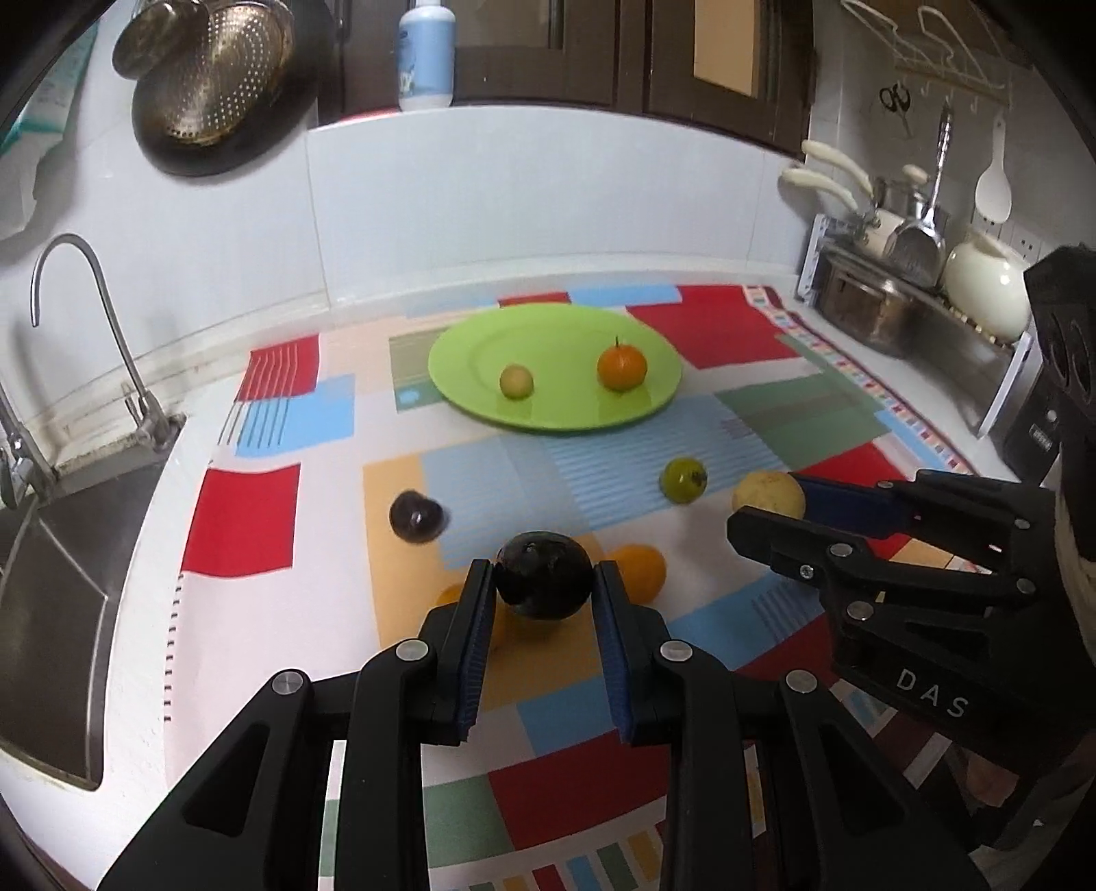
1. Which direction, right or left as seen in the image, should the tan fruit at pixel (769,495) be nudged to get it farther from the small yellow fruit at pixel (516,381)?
right
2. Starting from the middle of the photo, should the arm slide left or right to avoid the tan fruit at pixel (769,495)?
left
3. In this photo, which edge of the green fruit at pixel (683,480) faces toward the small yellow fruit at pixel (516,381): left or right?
left
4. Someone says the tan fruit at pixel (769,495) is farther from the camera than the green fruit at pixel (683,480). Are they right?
no
